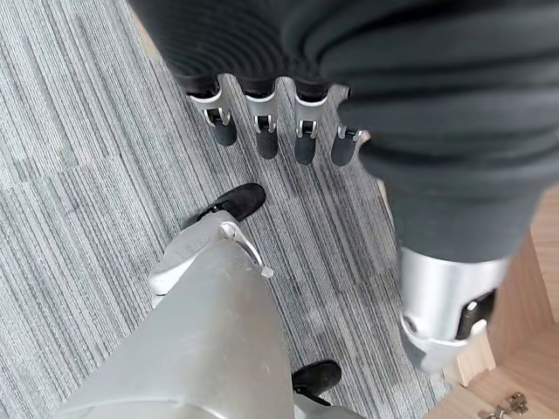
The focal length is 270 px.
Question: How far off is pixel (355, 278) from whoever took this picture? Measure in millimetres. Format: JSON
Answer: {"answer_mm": 649}

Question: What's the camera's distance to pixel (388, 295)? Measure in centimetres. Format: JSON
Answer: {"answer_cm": 67.6}

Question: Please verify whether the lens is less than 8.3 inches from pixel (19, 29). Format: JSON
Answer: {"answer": false}

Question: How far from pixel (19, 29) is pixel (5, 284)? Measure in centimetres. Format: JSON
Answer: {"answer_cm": 44.7}

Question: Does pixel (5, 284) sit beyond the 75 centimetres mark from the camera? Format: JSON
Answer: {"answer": false}

